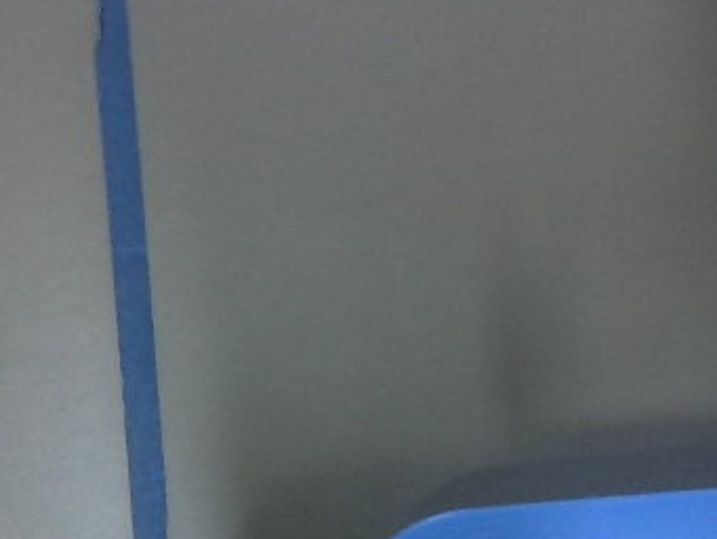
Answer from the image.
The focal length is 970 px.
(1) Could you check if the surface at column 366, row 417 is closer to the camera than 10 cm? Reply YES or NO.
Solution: NO
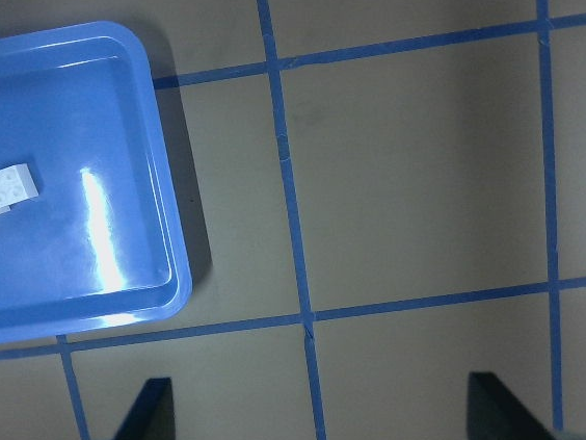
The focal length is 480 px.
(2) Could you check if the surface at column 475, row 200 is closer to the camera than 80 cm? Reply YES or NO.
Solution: YES
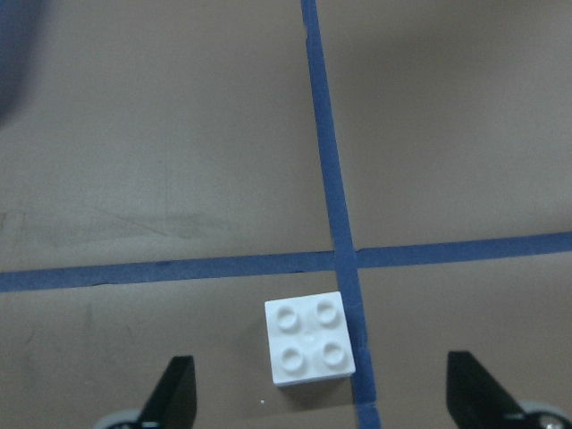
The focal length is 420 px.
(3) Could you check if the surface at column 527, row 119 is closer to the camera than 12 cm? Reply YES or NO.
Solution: NO
